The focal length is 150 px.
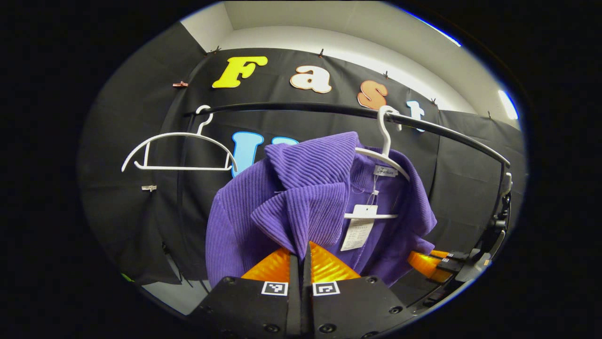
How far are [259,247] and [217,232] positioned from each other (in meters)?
0.047

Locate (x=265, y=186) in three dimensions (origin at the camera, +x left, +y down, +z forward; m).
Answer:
(0.033, 0.017, 0.137)

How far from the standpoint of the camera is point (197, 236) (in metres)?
0.612

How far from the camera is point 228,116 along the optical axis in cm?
69.5

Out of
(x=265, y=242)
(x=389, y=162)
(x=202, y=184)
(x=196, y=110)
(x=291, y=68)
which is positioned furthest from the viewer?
(x=291, y=68)

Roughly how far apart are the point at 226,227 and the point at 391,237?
0.253 meters

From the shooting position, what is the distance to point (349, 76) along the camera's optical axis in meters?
0.768

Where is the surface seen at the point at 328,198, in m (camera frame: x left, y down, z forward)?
(-0.024, 0.027, 0.124)

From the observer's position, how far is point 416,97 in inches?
30.69

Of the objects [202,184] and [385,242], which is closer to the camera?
[385,242]

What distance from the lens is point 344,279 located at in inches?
2.64

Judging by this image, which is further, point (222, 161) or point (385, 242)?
point (222, 161)

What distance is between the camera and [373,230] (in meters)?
0.210

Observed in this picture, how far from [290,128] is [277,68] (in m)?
0.496

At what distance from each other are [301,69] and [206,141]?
0.746m

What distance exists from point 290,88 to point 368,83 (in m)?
0.537

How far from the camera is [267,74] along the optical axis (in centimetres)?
72.4

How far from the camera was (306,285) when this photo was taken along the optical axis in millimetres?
63

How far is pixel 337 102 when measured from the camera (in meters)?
0.753

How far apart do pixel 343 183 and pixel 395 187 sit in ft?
0.485

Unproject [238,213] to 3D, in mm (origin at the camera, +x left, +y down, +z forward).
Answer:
(60, 47, 132)

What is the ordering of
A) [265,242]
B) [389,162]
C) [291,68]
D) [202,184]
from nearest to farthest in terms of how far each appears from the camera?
[265,242] → [389,162] → [202,184] → [291,68]

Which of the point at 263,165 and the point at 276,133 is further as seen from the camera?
the point at 276,133
